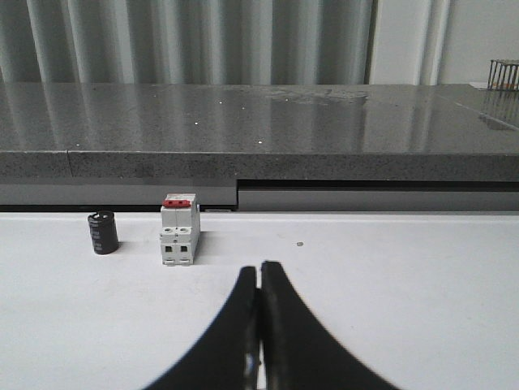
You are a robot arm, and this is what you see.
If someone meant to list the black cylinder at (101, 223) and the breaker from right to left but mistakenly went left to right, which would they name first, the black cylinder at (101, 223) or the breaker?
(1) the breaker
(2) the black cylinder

2

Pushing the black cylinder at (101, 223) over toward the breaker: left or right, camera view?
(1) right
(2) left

1

